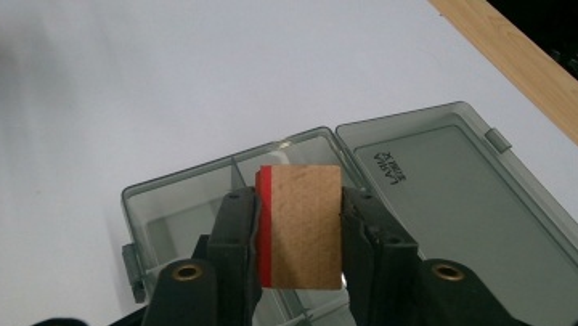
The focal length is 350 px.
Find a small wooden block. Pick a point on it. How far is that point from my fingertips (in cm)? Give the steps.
Where the fingertips would meet: pixel (295, 212), depth ≈ 11.2 cm
Small wooden block: pixel (297, 188), depth ≈ 9.1 cm
Forward = object depth - fingertip depth = 9.1 - 11.2 = -2.1 cm
Right of the fingertips ≈ -0.1 cm
Down from the fingertips ≈ -0.8 cm
Straight-line distance = √(forward² + right² + down²) = √((-2.1)² + (-0.1)² + (-0.8)²) = 2.2 cm
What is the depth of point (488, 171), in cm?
25.8
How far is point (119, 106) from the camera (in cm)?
26.7
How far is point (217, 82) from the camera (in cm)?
28.8
